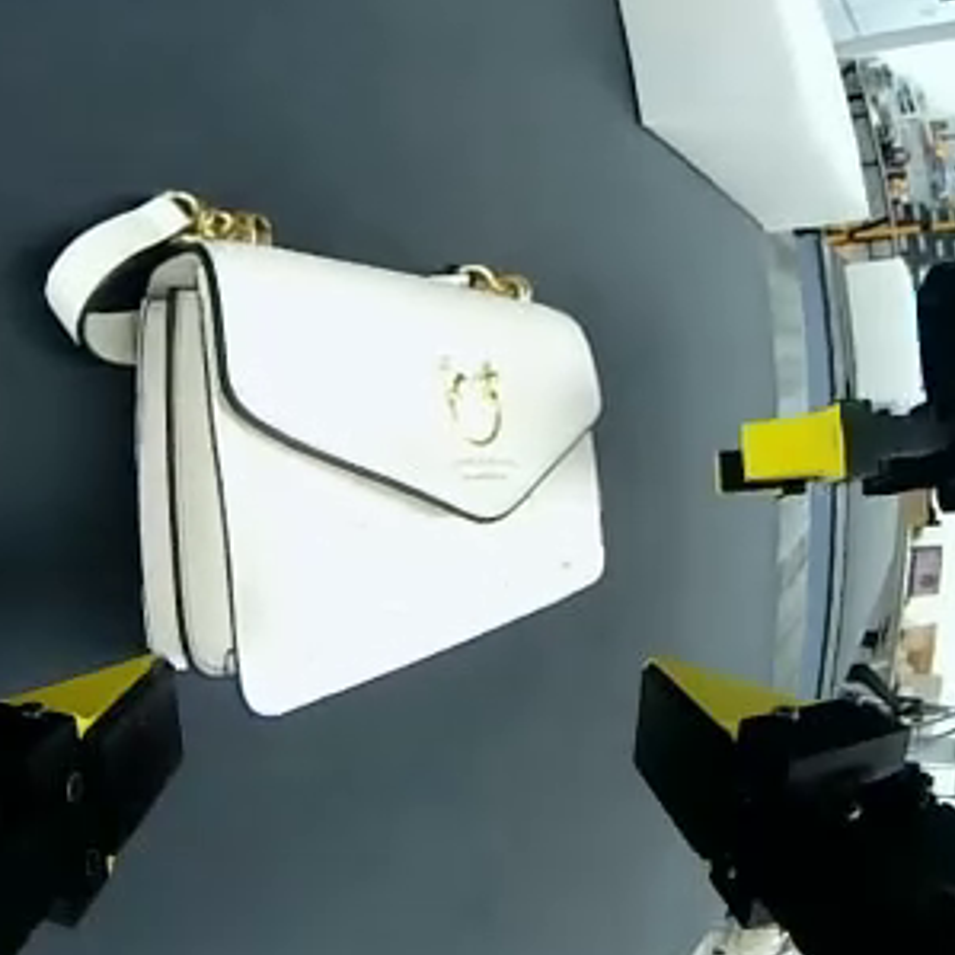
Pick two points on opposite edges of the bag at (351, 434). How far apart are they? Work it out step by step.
Actual span ≈ 14.2 cm
Endpoints: (298, 252), (417, 659)
Span in the image = √((417 - 298)² + (659 - 252)²) = 424 px
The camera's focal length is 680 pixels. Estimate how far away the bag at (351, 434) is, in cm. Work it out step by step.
Depth = focal length × actual span / span in the image = 680 × 14.2 / 424 = 22.8 cm
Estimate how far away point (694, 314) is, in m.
0.550
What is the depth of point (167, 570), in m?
0.196
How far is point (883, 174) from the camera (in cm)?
381.5
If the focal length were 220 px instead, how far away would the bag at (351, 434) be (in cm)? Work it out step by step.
Depth = focal length × actual span / span in the image = 220 × 14.2 / 424 = 7.4 cm
